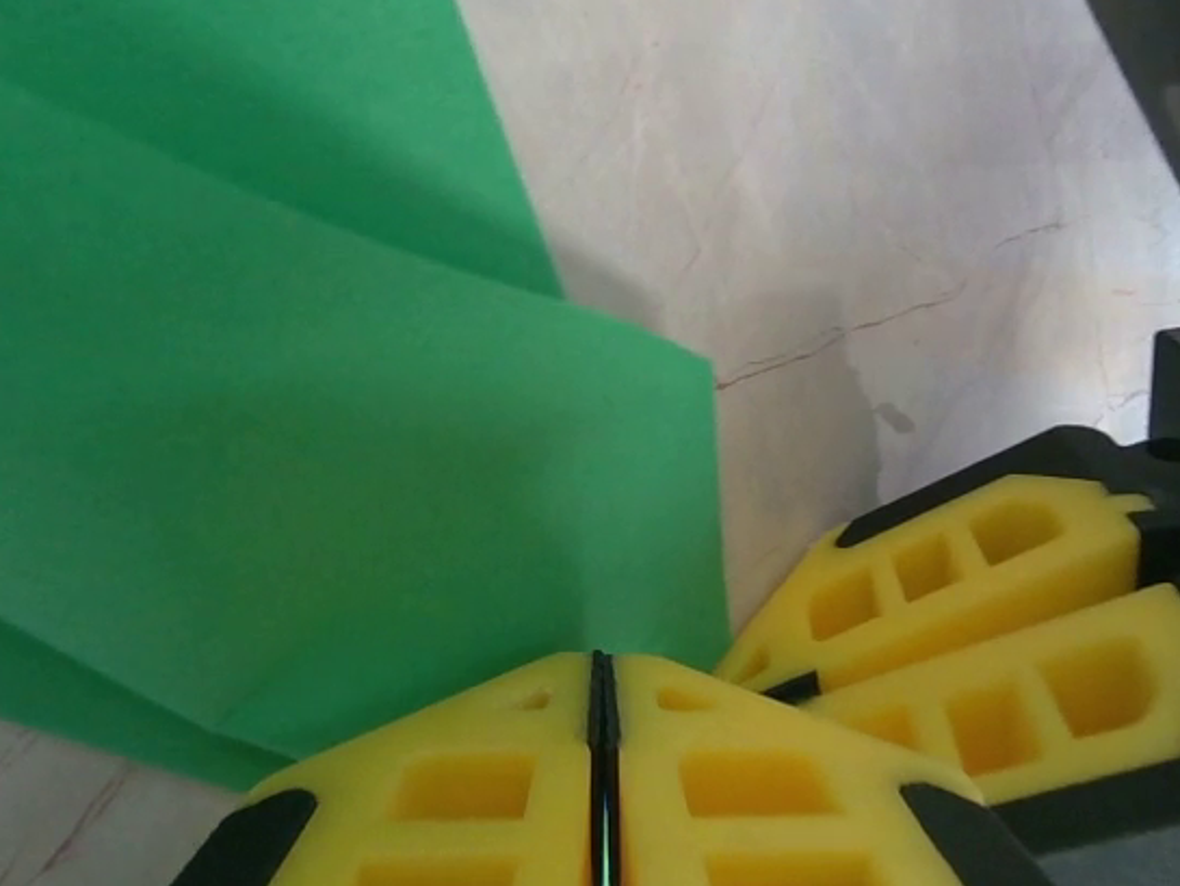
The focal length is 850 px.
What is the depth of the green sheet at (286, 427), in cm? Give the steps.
Physical size ~ 4.3 cm
Edge pixels: (172, 713), (363, 239)
Apparent size = sqrt((363 - 172)**2 + (713 - 239)**2) = 511 px
Distance from the camera = focal length * physical size / apparent size = 850 * 4.3 / 511 = 7.2 cm
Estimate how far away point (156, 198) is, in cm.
6.4
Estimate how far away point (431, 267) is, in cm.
7.9
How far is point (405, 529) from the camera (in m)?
0.081
